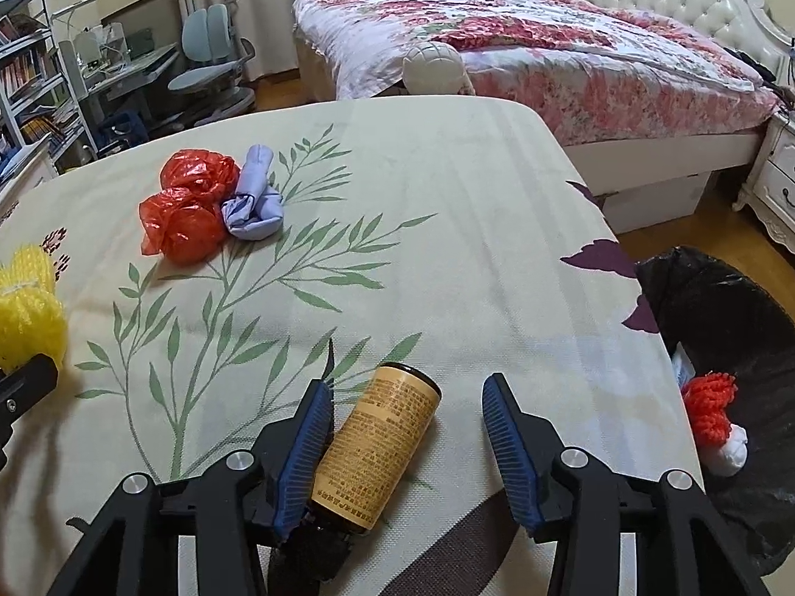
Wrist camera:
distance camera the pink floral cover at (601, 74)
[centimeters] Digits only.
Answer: 56.9
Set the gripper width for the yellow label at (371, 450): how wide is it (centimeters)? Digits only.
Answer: 2.0
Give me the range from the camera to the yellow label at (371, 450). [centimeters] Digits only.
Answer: 9.0
